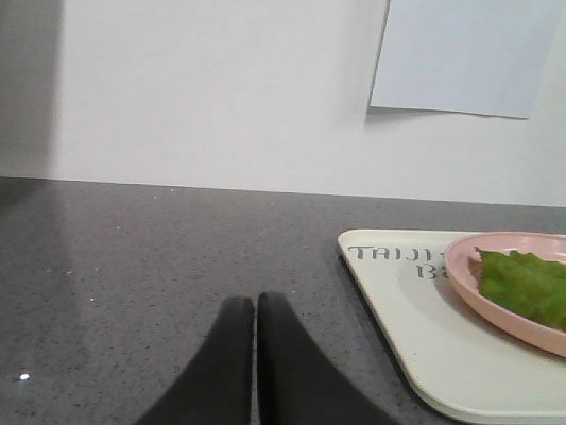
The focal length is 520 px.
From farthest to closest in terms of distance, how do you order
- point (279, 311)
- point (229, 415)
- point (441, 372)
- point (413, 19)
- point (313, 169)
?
point (313, 169), point (413, 19), point (441, 372), point (279, 311), point (229, 415)

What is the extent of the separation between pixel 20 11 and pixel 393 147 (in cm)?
48.2

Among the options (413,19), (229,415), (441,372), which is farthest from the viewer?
(413,19)

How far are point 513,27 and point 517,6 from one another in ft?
0.074

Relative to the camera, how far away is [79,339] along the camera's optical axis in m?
0.335

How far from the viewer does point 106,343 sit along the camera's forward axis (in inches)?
13.10

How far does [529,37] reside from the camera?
639 millimetres

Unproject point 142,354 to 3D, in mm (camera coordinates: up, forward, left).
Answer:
(-88, 325, 87)

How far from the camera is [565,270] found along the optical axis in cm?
44.4

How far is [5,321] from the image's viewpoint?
346mm

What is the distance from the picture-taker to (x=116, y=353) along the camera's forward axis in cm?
32.4

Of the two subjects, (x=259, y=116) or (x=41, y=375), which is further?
(x=259, y=116)

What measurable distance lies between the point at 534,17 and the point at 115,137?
52.6 cm

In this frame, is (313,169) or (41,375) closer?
(41,375)

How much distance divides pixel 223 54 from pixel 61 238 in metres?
0.295

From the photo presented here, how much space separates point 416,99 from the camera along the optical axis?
651 millimetres

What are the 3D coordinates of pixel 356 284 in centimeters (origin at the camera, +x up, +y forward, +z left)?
(-6.0, 44.5, -6.1)

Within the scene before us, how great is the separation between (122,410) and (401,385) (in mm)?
161

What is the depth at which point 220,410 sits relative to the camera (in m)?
0.073

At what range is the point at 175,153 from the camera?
66.8cm

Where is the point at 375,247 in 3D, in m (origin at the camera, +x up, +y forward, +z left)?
(-0.034, 0.522, -0.090)

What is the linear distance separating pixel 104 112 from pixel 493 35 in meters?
0.479

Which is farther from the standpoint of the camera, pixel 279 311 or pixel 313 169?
pixel 313 169
